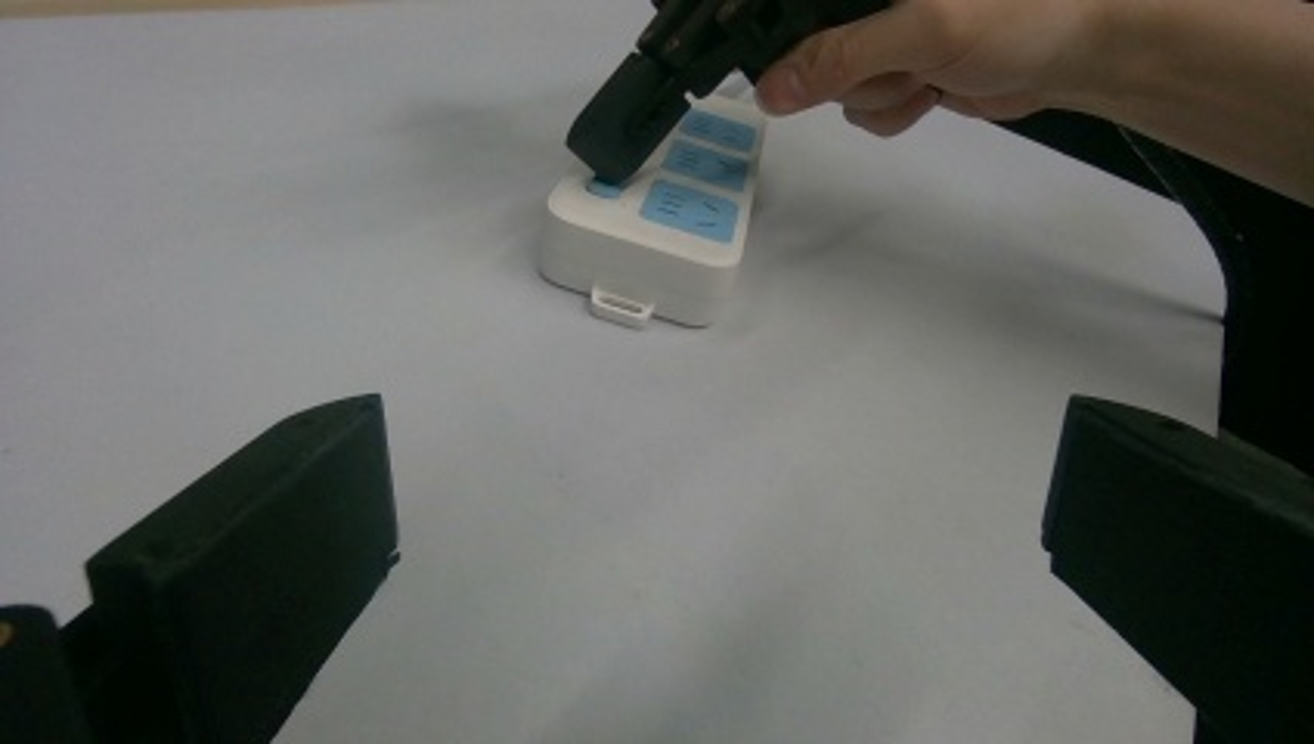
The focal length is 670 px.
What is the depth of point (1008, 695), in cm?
16.3
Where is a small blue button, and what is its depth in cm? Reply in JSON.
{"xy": [683, 209], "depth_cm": 25.0}
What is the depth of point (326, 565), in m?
0.070
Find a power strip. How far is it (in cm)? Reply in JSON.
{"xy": [646, 237], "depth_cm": 23.0}
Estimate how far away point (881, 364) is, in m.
0.256
